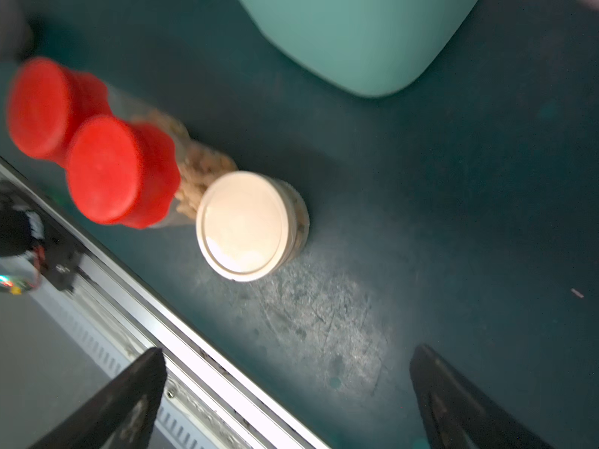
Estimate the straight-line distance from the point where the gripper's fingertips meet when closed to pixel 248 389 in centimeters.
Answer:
22.5

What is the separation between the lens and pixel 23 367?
372 mm

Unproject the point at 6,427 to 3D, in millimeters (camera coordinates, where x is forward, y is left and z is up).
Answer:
(381, 466, -300)

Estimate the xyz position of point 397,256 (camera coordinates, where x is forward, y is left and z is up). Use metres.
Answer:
(0.239, -0.090, -0.027)

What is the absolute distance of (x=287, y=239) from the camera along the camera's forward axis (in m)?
0.189

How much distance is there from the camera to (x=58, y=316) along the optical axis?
0.352 meters

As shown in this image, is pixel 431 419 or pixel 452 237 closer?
pixel 431 419

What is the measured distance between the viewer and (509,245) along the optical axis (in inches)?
8.52

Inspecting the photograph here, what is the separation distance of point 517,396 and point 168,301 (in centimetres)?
35.5

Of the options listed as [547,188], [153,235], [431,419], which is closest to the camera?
[431,419]

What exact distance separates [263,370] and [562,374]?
0.837 feet

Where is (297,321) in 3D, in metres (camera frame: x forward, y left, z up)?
(0.265, 0.002, -0.094)

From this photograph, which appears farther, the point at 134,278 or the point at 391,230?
the point at 134,278

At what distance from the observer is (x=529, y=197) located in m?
0.212

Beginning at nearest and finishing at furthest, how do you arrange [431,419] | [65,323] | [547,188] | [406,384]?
[431,419] < [547,188] < [406,384] < [65,323]

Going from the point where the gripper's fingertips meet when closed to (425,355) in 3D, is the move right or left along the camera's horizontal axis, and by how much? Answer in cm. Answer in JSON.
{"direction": "right", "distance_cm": 4.9}

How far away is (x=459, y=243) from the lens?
226 mm

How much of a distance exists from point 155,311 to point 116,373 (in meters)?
0.103

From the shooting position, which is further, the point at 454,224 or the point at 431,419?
the point at 454,224

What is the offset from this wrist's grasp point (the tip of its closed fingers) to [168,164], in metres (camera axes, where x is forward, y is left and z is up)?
(0.074, 0.087, 0.088)

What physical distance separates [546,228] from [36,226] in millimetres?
561

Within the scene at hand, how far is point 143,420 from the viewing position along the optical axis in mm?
81

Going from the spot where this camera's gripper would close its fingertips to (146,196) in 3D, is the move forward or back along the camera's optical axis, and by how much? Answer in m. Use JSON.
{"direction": "forward", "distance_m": 0.062}

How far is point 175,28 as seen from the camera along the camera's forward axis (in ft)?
0.991

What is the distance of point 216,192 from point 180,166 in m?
0.032

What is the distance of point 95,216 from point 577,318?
358mm

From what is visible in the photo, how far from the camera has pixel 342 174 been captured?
25.1cm
